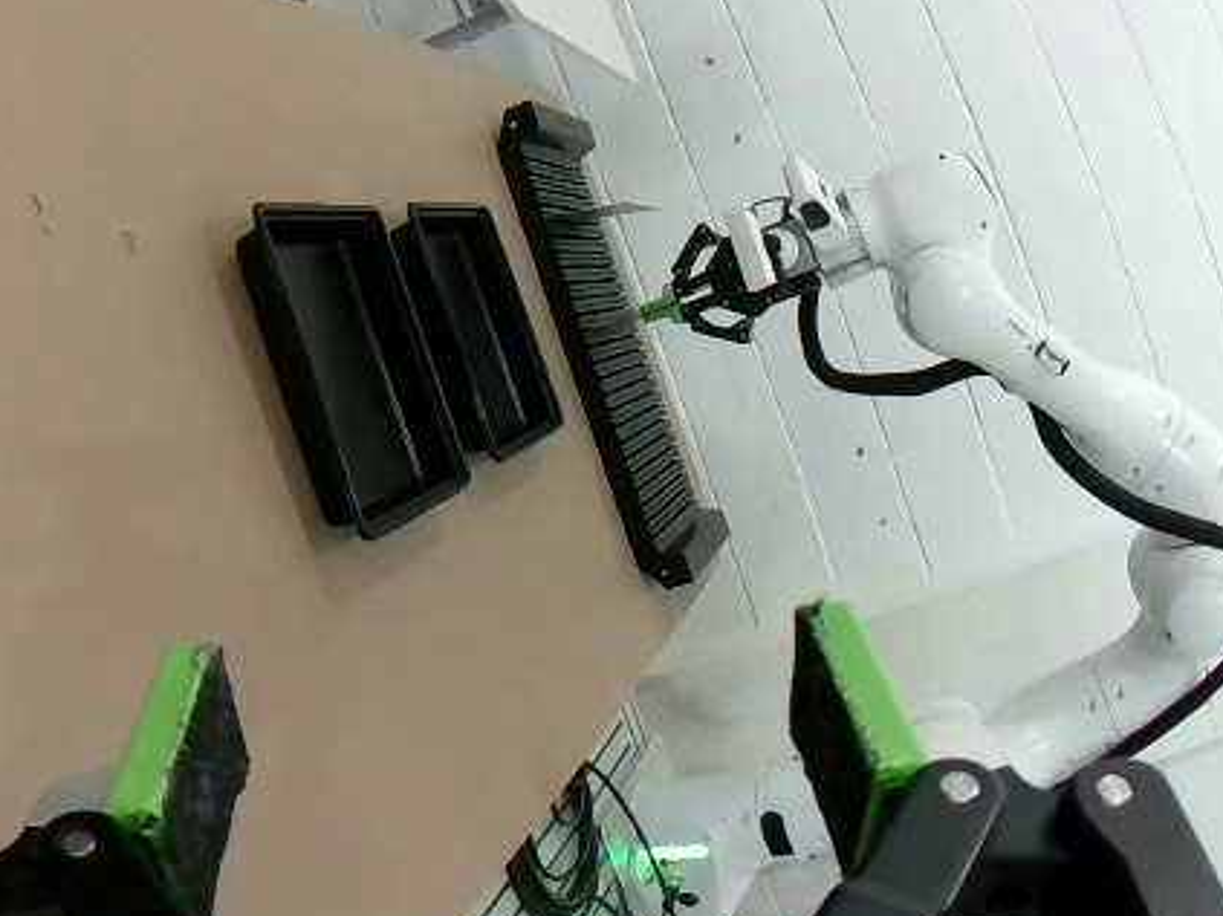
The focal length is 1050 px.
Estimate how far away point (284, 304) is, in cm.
54.5
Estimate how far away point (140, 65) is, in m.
0.53
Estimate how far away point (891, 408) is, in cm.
203.4
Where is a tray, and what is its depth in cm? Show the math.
Location: (351, 359)
Edges: (301, 207), (406, 522)
Size in the image = sqrt((406 - 301)^2 + (522 - 207)^2) = 332 px
True size: about 18.9 cm
Distance = focal length * true size / size in the image = 1050 * 18.9 / 332 = 59.8 cm
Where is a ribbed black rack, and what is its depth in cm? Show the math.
Location: (677, 533)
Edges: (529, 104), (693, 577)
Size in the image = sqrt((693 - 529)^2 + (577 - 104)^2) = 501 px
True size: about 47.7 cm
Distance = focal length * true size / size in the image = 1050 * 47.7 / 501 = 100.0 cm
